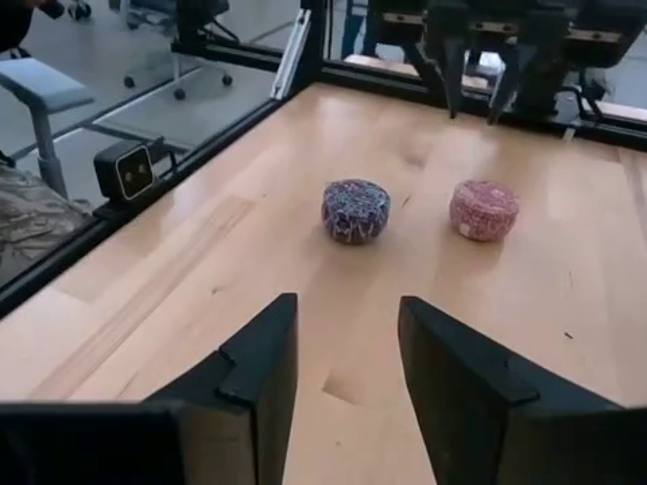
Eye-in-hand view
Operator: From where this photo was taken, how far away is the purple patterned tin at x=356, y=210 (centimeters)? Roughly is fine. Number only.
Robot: 38
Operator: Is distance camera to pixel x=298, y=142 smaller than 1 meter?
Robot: yes
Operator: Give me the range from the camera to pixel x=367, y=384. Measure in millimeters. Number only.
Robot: 292
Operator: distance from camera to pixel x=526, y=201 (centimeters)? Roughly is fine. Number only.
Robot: 49
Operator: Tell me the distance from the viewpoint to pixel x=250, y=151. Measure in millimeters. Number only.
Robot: 533
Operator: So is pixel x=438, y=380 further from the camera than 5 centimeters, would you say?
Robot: yes
